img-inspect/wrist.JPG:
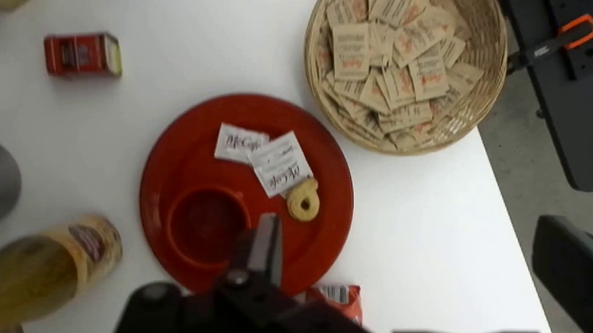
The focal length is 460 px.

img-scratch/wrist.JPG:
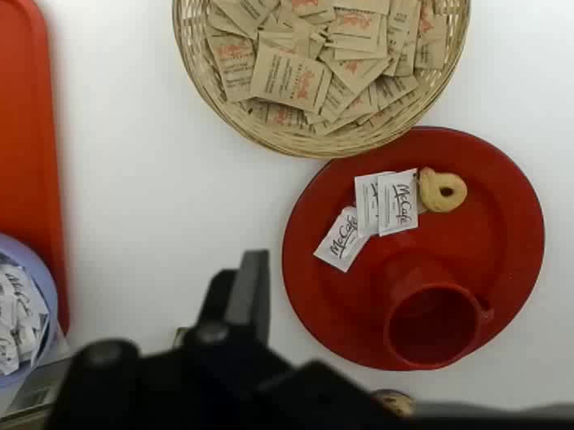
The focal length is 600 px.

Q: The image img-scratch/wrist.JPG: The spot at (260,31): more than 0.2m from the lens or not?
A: yes
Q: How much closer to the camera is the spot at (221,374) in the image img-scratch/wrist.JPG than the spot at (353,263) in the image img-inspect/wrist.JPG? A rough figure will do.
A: 0.49m
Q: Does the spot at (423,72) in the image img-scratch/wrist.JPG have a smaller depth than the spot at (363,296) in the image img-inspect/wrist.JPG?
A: yes
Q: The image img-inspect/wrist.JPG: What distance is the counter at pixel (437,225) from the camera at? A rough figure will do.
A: 0.60m
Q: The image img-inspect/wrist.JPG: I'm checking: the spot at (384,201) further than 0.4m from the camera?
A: yes
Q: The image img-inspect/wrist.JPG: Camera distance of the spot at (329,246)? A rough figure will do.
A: 0.59m
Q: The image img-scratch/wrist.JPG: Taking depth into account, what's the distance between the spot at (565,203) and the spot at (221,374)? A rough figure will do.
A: 0.57m
